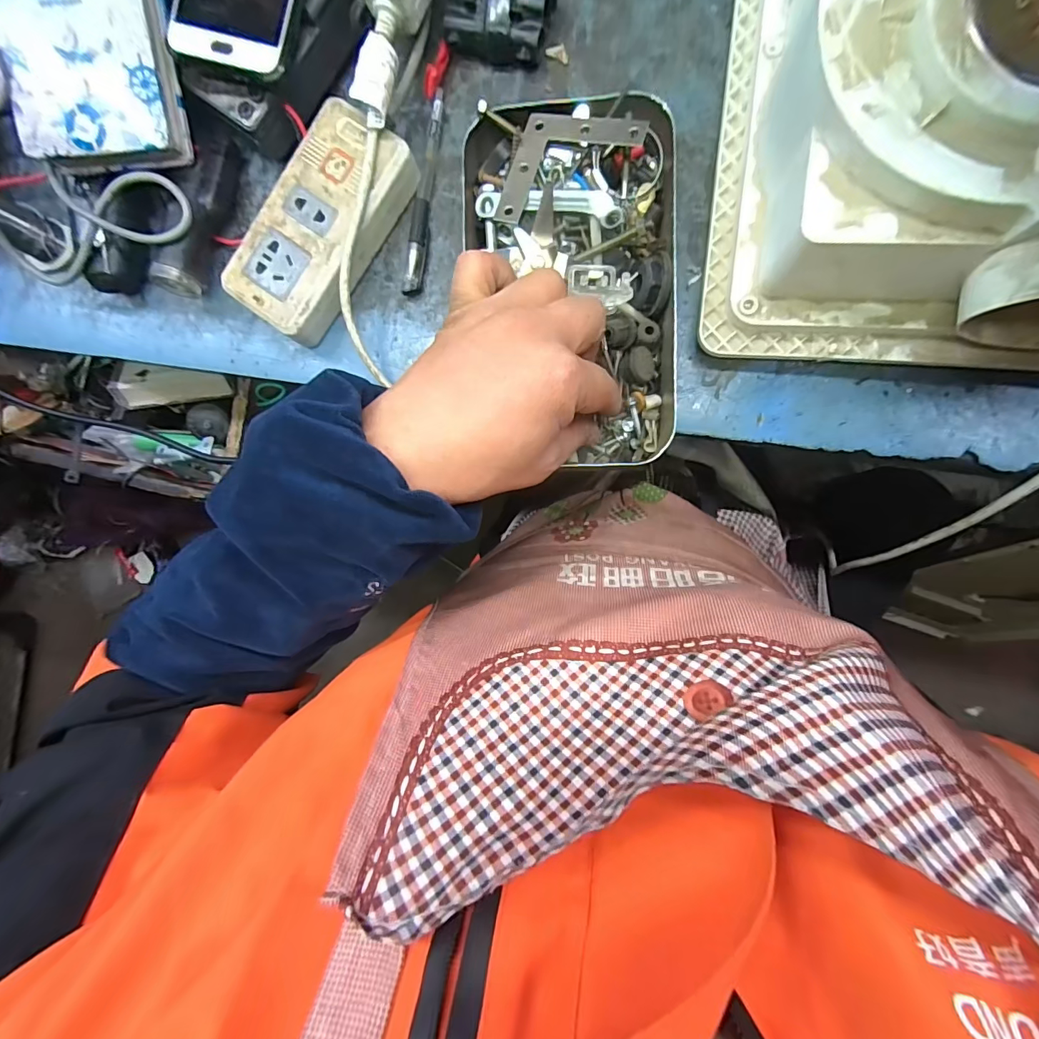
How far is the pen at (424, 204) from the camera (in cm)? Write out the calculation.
Edges: (436, 90), (412, 297)
Physical span across the view ≈ 14.6 cm
Apparent span = √((436 − 412)² + (297 − 90)²) = 208 px
Focal length ≈ 460 px
Depth = focal length × physical span / apparent span = 460 × 14.6 / 208 = 32.3 cm
